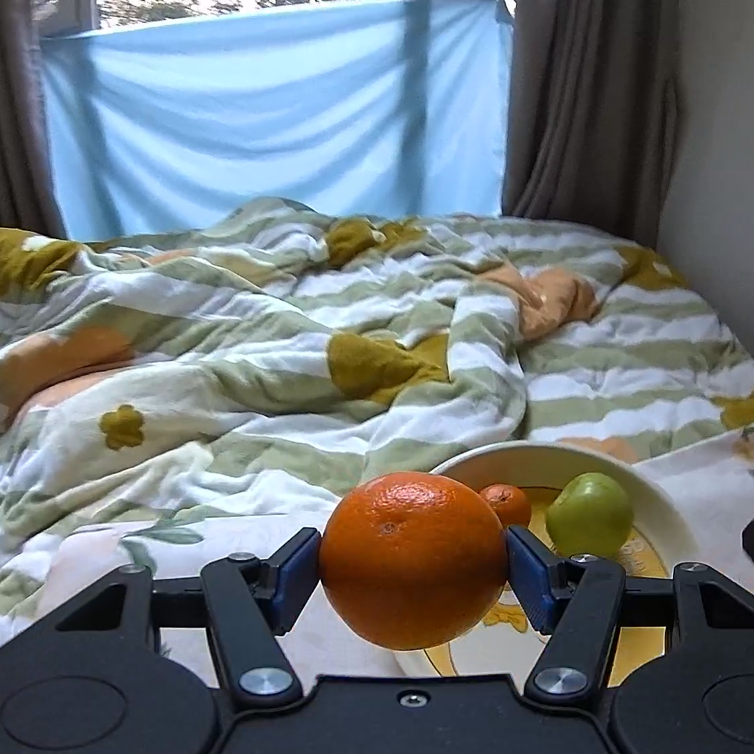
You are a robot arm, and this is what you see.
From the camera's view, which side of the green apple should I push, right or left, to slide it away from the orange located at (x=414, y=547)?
left
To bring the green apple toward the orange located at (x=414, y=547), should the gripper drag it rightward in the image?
no
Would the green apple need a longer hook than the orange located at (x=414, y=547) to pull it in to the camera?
yes
